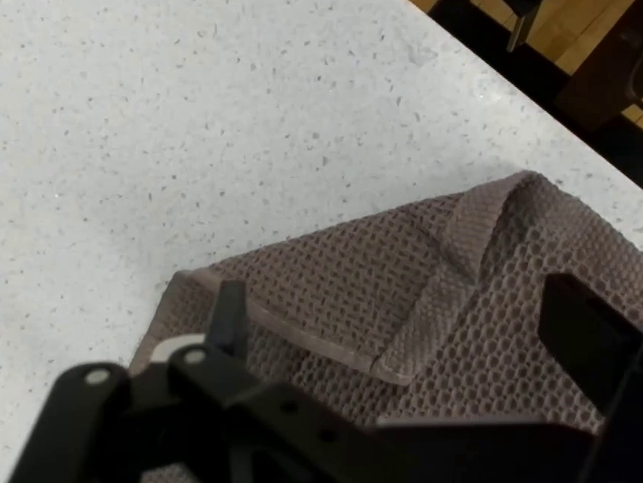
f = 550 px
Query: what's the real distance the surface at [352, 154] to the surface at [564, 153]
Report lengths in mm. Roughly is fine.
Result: Roughly 85 mm in a straight line.
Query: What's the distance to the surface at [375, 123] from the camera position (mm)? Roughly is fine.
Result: Roughly 242 mm.
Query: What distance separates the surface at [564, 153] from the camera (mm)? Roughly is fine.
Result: Maybe 225 mm.
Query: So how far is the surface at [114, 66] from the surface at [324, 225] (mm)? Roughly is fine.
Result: Best guess: 134 mm.
